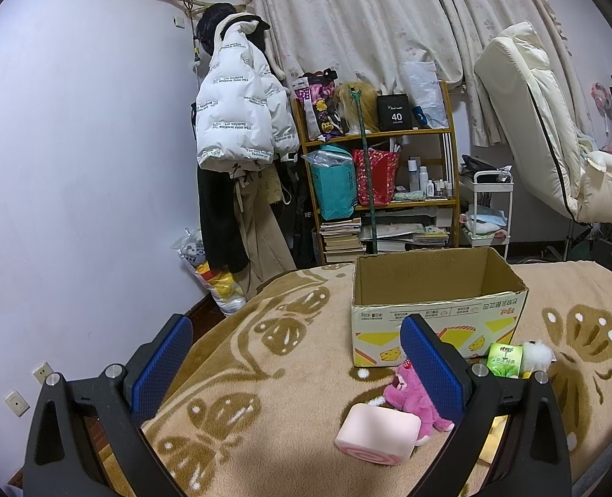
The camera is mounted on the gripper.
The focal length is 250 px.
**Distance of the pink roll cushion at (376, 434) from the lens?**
19.0 cm

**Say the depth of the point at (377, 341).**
29.9 cm

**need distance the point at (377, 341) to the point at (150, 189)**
111.4 cm

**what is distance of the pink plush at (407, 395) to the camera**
24.6 cm

